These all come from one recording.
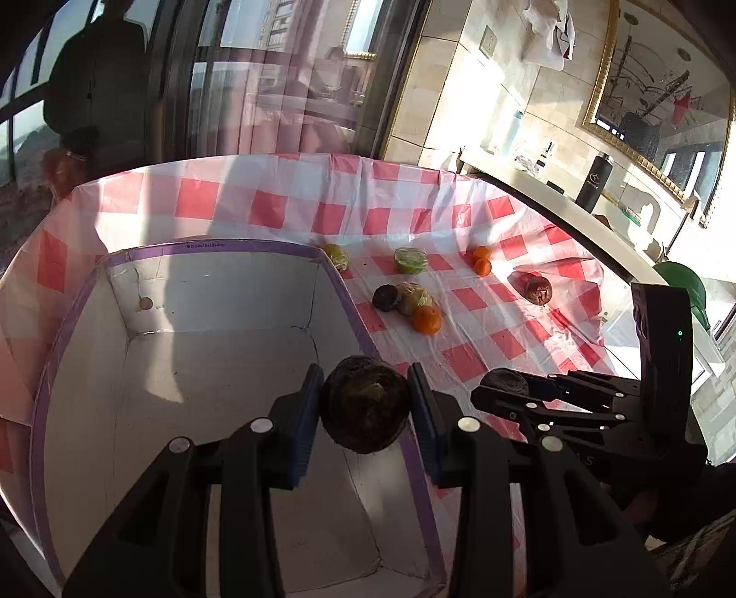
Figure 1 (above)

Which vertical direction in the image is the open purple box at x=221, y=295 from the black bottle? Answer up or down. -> down
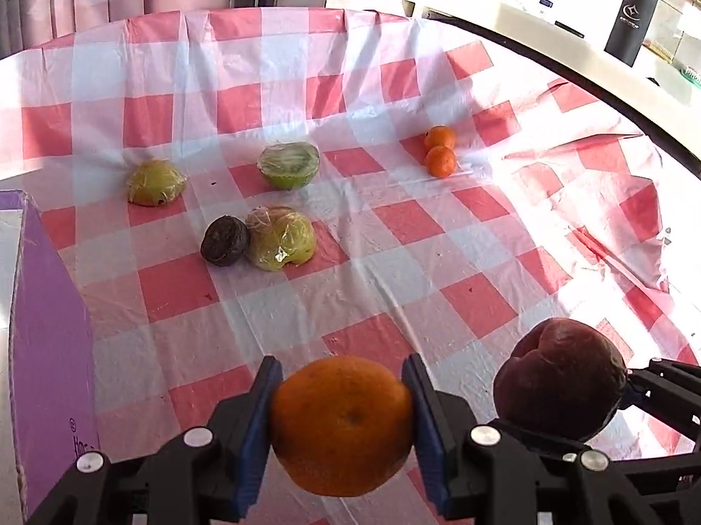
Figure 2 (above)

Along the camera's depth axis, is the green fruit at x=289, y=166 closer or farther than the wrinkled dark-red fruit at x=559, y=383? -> farther
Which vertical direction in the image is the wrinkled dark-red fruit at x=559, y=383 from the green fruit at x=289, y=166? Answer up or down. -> down
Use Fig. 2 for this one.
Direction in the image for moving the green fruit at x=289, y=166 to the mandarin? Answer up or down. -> down
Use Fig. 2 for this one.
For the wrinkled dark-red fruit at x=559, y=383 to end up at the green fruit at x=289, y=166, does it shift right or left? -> left
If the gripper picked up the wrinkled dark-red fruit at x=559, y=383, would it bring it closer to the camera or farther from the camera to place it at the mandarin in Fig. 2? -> closer
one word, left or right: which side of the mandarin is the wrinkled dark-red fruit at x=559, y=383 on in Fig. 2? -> right
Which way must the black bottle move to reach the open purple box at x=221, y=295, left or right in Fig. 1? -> left
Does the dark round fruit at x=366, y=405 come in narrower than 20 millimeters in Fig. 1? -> nope
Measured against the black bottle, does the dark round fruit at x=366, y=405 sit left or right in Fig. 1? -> left
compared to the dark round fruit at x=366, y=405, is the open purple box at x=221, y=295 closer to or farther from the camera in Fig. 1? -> farther
